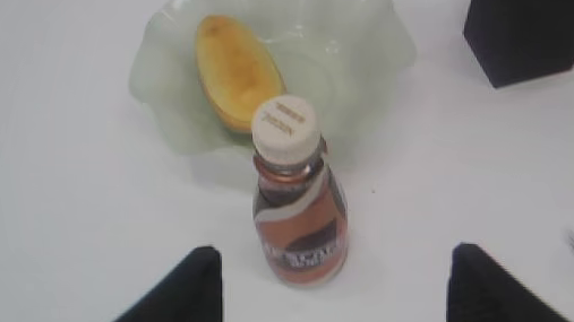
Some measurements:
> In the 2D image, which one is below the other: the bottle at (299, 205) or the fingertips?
The fingertips
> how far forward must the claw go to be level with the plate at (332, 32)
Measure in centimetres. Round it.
40 centimetres
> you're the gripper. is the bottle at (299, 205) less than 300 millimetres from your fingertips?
Yes
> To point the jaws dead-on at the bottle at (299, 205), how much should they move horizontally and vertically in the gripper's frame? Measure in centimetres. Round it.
Left by 2 centimetres, down by 7 centimetres
